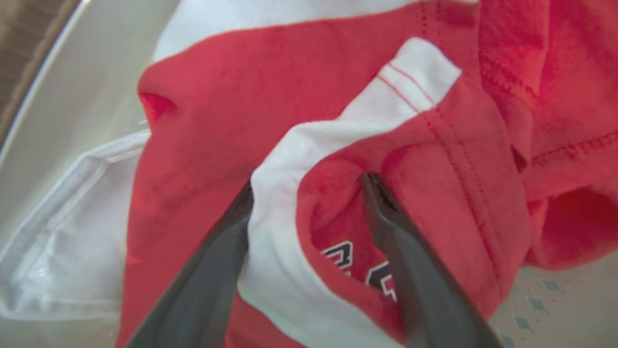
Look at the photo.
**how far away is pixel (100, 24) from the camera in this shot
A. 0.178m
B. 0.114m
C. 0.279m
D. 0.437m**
A

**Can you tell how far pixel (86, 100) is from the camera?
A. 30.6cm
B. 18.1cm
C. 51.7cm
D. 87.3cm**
B

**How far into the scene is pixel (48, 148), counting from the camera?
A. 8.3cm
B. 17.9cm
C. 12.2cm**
B

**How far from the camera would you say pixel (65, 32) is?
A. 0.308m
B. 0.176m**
B

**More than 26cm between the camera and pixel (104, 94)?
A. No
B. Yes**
A

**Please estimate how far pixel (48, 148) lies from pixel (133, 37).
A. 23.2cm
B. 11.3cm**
B

